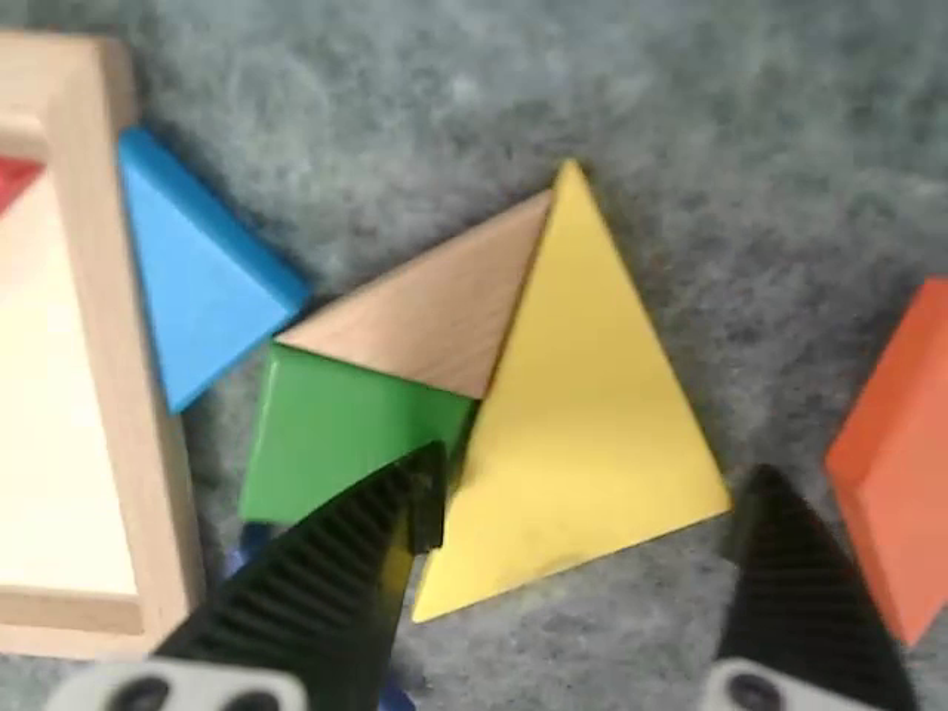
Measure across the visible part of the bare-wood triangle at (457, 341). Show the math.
True size ≈ 2.5 cm
Edges: (414, 259), (484, 392)
Size in pixels = √((484 - 414)² + (392 - 259)²) = 150 px
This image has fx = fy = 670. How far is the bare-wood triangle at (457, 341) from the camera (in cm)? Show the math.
Distance from the camera = focal length × true size / size in pixels = 670 × 2.5 / 150 = 11.2 cm
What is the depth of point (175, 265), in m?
0.10
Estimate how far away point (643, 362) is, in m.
0.11
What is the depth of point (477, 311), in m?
0.10
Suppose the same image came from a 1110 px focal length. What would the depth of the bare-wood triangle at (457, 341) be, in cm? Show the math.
Distance from the camera = focal length × true size / size in pixels = 1110 × 2.5 / 150 = 18.5 cm
